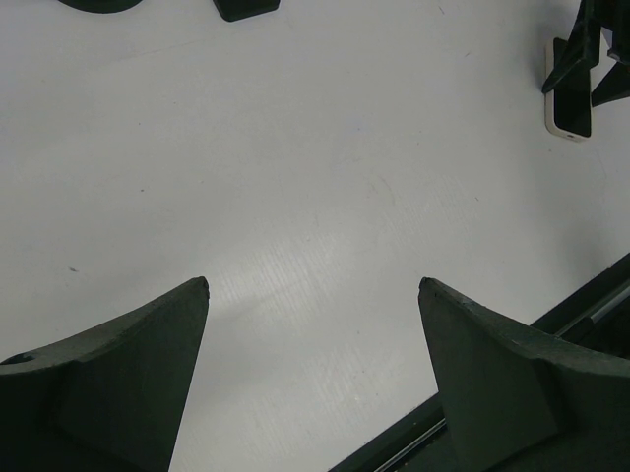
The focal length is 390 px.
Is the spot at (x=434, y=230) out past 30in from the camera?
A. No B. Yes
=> A. No
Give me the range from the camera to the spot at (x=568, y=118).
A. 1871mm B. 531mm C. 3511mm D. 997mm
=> B. 531mm
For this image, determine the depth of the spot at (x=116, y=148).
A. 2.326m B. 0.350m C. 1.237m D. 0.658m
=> B. 0.350m
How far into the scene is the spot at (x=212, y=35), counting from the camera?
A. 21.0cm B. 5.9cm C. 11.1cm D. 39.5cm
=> D. 39.5cm
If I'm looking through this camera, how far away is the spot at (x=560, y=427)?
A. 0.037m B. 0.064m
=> B. 0.064m
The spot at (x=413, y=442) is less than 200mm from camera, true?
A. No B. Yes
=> A. No
